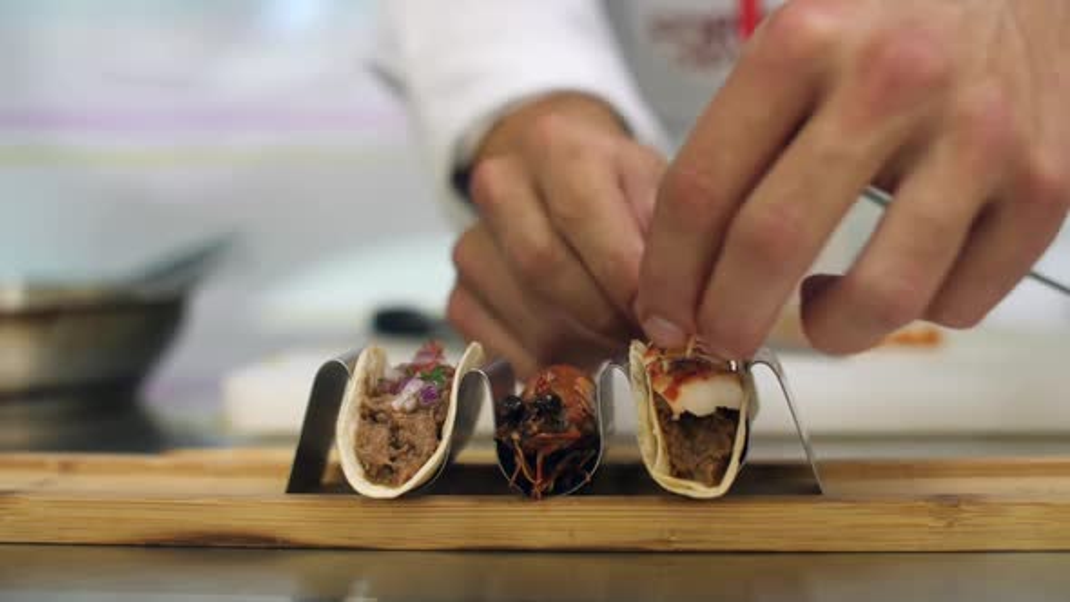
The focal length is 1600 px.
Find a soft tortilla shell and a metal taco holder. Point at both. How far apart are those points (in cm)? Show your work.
Soft tortilla shell: at (655, 434), depth ≈ 46.7 cm
Metal taco holder: at (468, 414), depth ≈ 51.9 cm
Offset in the image plane ≈ 5.7 cm
Depth offset = 51.9 − 46.7 = 5.2 cm
Distance = √(offset in the image plane² + depth offset²) = √(5.7² + 5.2²) = 7.7 cm
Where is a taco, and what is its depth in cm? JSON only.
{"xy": [399, 419], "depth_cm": 48.2}
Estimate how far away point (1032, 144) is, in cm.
40.0
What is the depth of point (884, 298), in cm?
41.7
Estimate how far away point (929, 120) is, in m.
0.398
